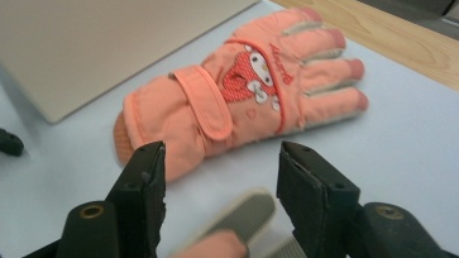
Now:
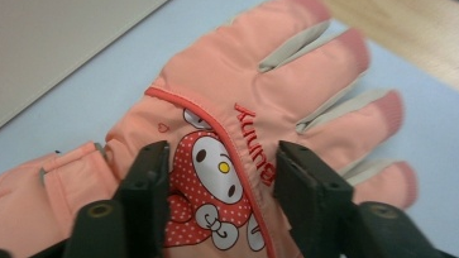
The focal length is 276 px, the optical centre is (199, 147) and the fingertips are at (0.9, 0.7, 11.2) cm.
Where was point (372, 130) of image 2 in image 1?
[341, 70]
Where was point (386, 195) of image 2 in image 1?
[347, 99]
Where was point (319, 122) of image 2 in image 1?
[312, 62]
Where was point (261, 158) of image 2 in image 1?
[282, 71]
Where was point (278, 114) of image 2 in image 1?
[290, 53]
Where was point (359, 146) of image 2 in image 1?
[333, 75]
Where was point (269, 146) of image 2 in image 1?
[287, 66]
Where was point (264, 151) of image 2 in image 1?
[285, 68]
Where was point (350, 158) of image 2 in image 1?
[328, 81]
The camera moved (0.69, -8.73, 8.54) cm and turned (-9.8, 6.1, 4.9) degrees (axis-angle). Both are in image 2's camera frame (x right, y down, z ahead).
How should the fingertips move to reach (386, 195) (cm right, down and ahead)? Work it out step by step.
In image 1: (347, 99)
Lens distortion: small
Corrected for the turn = (347, 99) rotated by (9.8, -6.1, -4.9) degrees = (311, 41)
Parallax in y = 41 - 195 = -154 px
Pixels from centre = 41 - 147 = -106 px
Depth = (focal length × move down - pixels from centre × move ahead) / parallax = (276 × (-8.73) - (-106) × 8.54) / (-154) = (-2409.48 - (-905.24)) / (-154) = -1504.24 / (-154) = 9.8 cm
Right of the camera = (x - centre x) × depth / focal length = (386 - 199) × 9.8 / 276 = 6.6 cm
Down from the camera = (y - centre y) × depth / focal length = (195 - 147) × 9.8 / 276 = 1.7 cm
From the fingertips = (right, down, depth) - fingertips = (6.6, 1.7, 9.8) - (0.9, 0.7, 11.2) = (5.7, 1.0, -1.4) cm
Between the fingers? no
